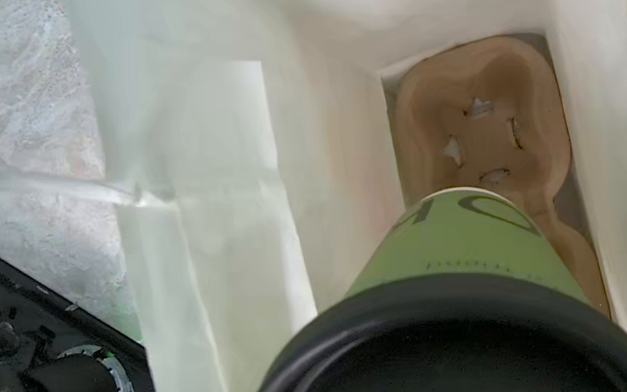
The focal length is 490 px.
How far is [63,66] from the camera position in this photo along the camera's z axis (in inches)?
19.01

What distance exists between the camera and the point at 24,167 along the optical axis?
1.632ft

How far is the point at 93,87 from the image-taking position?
137 mm

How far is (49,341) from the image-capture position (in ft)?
1.568

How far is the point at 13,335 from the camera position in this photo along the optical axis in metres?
0.483

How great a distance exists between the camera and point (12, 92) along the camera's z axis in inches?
19.72

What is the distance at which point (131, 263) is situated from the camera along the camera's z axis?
0.458 ft

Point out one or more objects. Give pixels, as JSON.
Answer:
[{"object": "brown cup carrier", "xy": [478, 125]}, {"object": "olive-green cup", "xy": [463, 253]}]
